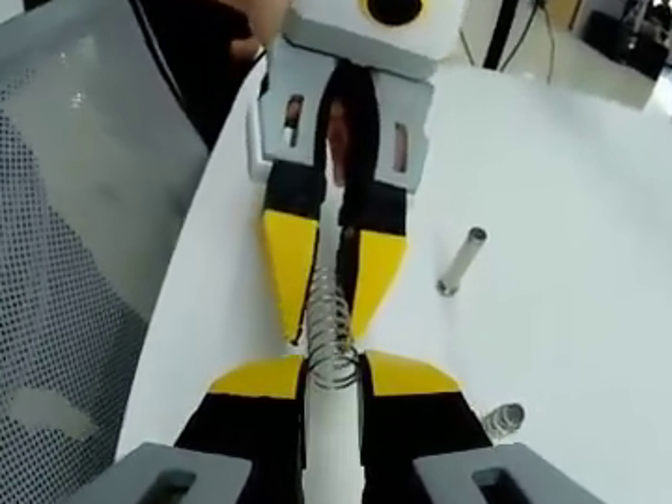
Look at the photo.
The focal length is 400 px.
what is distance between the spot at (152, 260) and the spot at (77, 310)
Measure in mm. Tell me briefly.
~77 mm
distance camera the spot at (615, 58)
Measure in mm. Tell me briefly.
Depth: 3486 mm.
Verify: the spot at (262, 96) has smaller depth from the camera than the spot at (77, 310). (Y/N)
Y
